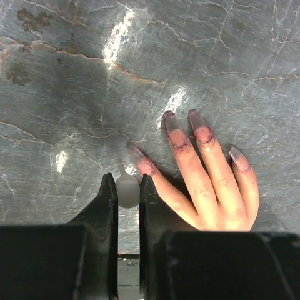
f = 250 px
[request] Work out which of pixel [49, 59] and the small white brush cap near [129, 192] is closer to the camera. Tell me briefly.
[reply] Pixel [49, 59] is closer to the camera.
[request] The small white brush cap near [129, 192] is how far from pixel [249, 187]? A rough figure will do. Tell me briefly.
[reply] They're about 12 centimetres apart.
[request] Could you estimate how far pixel [287, 221] is from the camera? A rough figure will do. Tell me briefly.
[reply] It's 35 centimetres away.
[request] What's the as-the-crow-flies distance from pixel [22, 64] to pixel [150, 30]? A rough figure will do. Tell me briefly.
[reply] Best guess: 6 centimetres.
[request] Checking: how far is pixel [249, 187] from my camera right now? A rough figure will do. Tell me briefly.
[reply] I'd say 21 centimetres.
[request] I'd like the distance from the camera to pixel [22, 64]. A rough figure will do. Tell me briefly.
[reply] About 11 centimetres.
[request] So how far is pixel [254, 215] from pixel [287, 221]? A rough figure will do. Tell me briefly.
[reply] Straight line: 16 centimetres.
[request] Which is at a greater distance from the camera, pixel [254, 215] or pixel [202, 22]? Tell me briefly.
[reply] I'd go with pixel [254, 215].
